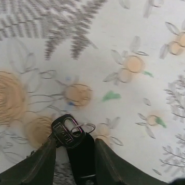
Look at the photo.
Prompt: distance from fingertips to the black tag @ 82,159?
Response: 1.6 centimeters

